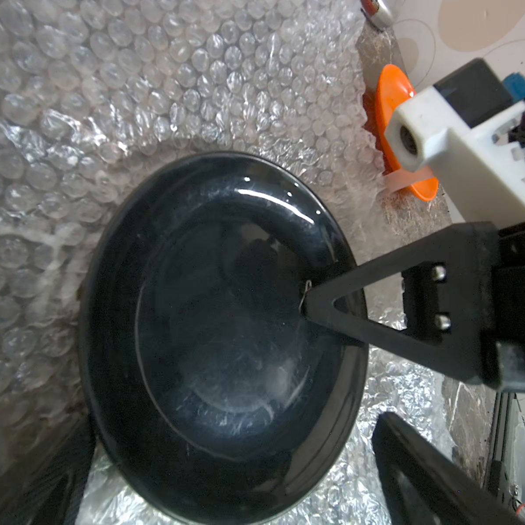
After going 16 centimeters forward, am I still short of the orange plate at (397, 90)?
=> Yes
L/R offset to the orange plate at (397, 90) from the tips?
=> 19.1 centimeters to the right
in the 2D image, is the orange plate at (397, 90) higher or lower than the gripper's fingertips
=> Higher
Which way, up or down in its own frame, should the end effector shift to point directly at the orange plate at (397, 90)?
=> Up
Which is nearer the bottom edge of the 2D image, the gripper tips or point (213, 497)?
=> Point (213, 497)
